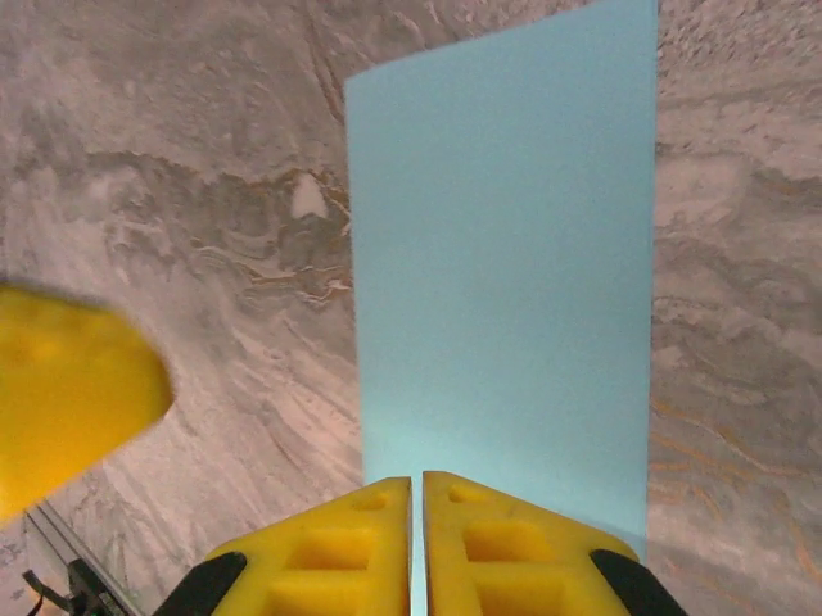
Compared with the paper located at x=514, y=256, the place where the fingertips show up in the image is lower.
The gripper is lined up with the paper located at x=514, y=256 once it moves 3 centimeters to the right and 3 centimeters up.
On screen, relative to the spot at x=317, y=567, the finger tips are higher.
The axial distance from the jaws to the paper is 6 centimeters.
